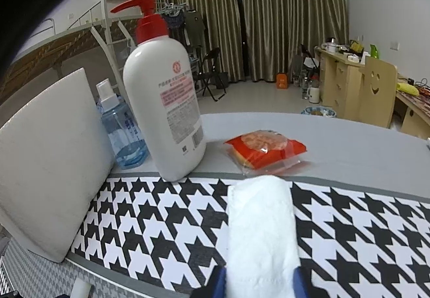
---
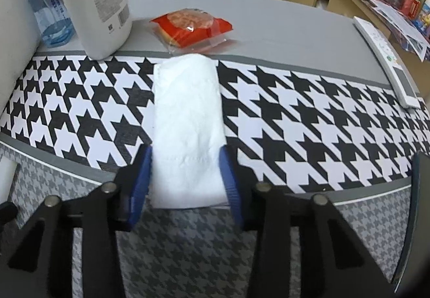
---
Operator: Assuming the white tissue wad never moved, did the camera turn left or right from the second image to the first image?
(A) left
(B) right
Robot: (A) left
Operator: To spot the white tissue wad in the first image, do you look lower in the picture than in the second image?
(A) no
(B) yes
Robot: (B) yes
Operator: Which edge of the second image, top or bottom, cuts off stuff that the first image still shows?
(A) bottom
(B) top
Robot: (B) top
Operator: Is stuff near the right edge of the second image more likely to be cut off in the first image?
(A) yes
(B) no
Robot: (A) yes
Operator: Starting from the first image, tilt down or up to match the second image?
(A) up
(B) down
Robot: (B) down
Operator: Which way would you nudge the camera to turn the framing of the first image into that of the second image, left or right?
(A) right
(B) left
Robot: (A) right
